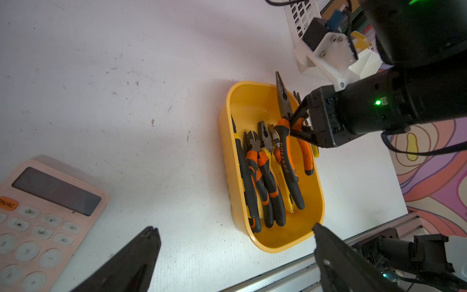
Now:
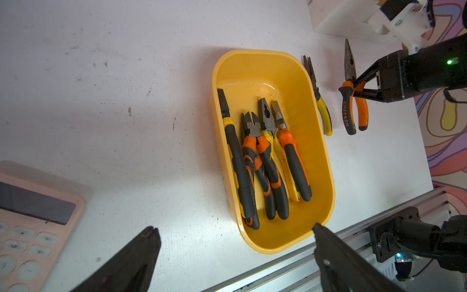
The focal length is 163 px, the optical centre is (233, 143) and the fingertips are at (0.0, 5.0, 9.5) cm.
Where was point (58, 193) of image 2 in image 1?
[88, 186]
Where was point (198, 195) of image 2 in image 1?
[205, 201]
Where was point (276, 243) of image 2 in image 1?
[276, 245]
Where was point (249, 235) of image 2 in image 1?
[254, 234]
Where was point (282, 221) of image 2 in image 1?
[280, 227]
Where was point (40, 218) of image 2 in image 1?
[68, 207]
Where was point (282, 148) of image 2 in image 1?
[278, 164]
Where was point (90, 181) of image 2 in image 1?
[112, 179]
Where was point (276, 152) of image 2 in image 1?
[273, 167]
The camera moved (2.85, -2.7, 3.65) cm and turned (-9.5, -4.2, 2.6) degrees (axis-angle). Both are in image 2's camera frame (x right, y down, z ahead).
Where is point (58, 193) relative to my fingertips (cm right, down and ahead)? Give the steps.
Match in image 1: (88, 186)
Lens distortion: small
Without the rotation = (88, 186) rotated by (9.5, 4.2, -2.6) degrees = (113, 162)
Shift in x = 113 - 58 = 55 px
Pixels from centre = 113 - 233 = -120 px
Depth = (focal length × move right - pixels from centre × move ahead) / shift = (163 × 2.85 - (-120) × 3.65) / 55 = (464.55 - (-438)) / 55 = 902.55 / 55 = 16.4 cm
Right of the camera ≈ -17.6 cm
Down from the camera ≈ 4.7 cm
From the fingertips = (right, down, depth) - fingertips = (-17.6, 4.7, 16.4) - (0.0, 5.0, 9.5) = (-17.6, -0.3, 6.9) cm
Would closing now pinch that exact spot? no
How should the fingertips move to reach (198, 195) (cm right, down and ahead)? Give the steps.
Match in image 1: (205, 201)
Lens distortion: small
Without the rotation = (205, 201) rotated by (9.5, 4.2, -2.6) degrees = (220, 172)
Shift in y = 172 - 195 = -23 px
Pixels from centre = 172 - 143 = 29 px
Depth = (focal length × move down - pixels from centre × move ahead) / shift = (163 × (-2.7) - 29 × 3.65) / (-23) = (-440.1 - 105.85) / (-23) = -545.95 / (-23) = 23.7 cm
Right of the camera ≈ -5.1 cm
Down from the camera ≈ 7.1 cm
From the fingertips = (right, down, depth) - fingertips = (-5.1, 7.1, 23.7) - (0.0, 5.0, 9.5) = (-5.1, 2.1, 14.2) cm
Would closing now pinch that exact spot? no
